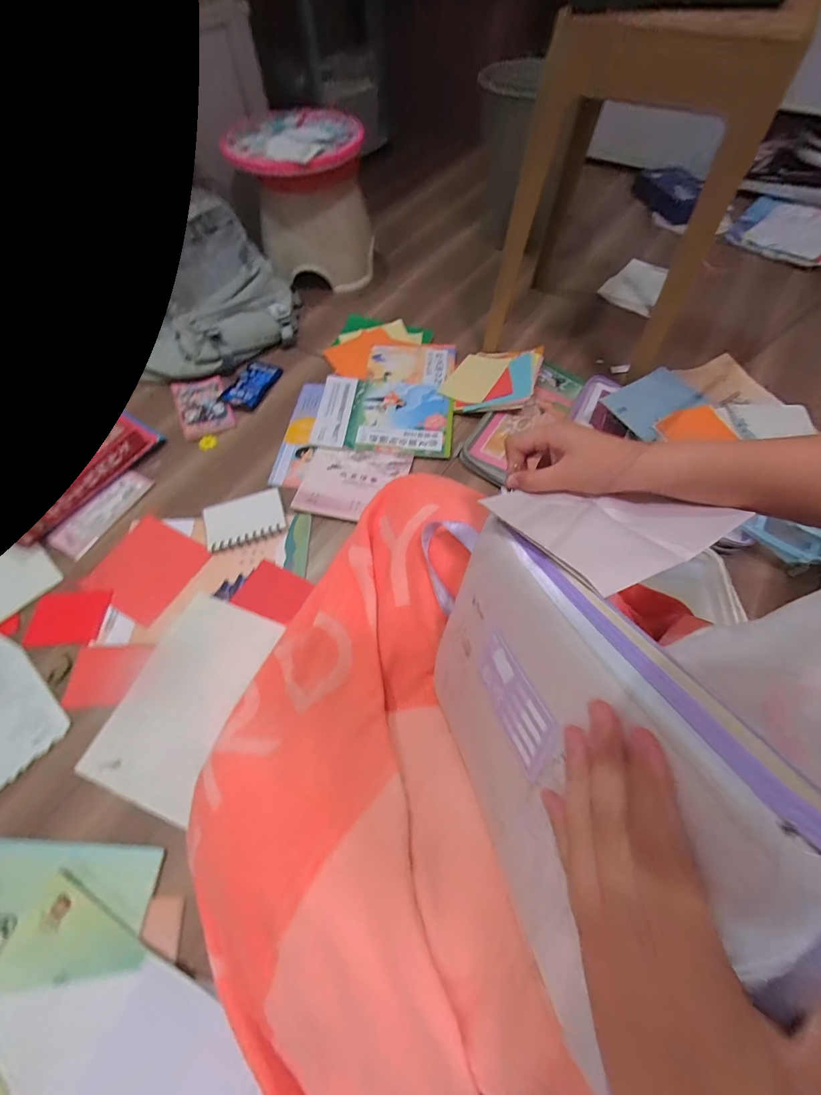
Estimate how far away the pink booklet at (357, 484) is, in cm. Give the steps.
Edge pixels: (311, 458), (410, 472)
True size ≈ 17.6 cm
Size in pixels = √((410 − 311)² + (472 − 458)²) = 100 px
Focal length ≈ 400 px
Depth = focal length × true size / size in pixels = 400 × 17.6 / 100 = 70.4 cm
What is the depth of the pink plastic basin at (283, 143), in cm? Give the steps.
Edge pixels: (222, 154), (364, 134)
True size ≈ 29.7 cm
Size in pixels = √((364 − 222)² + (154 − 134)²) = 143 px
Depth = focal length × true size / size in pixels = 400 × 29.7 / 143 = 83.1 cm
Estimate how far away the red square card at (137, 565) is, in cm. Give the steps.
Edge pixels: (179, 532), (113, 607)
True size ≈ 15.8 cm
Size in pixels = √((179 − 113)² + (607 − 532)²) = 100 px
Depth = focal length × true size / size in pixels = 400 × 15.8 / 100 = 63.2 cm
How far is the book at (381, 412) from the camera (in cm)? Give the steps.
Edge pixels: (316, 412), (452, 426)
True size ≈ 26.5 cm
Size in pixels = √((452 − 316)² + (426 − 412)²) = 137 px
Depth = focal length × true size / size in pixels = 400 × 26.5 / 137 = 77.4 cm
